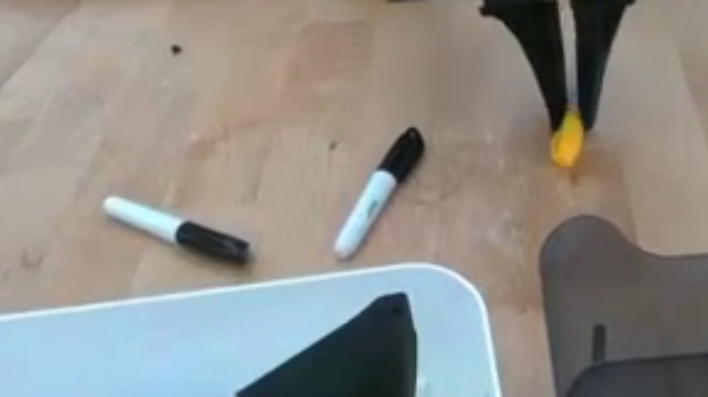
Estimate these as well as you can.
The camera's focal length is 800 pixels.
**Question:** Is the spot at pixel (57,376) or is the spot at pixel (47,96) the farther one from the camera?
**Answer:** The spot at pixel (47,96)

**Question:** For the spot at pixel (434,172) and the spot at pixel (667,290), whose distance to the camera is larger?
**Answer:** The spot at pixel (434,172)

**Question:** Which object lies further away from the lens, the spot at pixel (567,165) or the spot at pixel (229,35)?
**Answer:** The spot at pixel (229,35)

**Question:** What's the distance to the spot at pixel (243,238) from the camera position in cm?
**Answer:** 39.7 centimeters

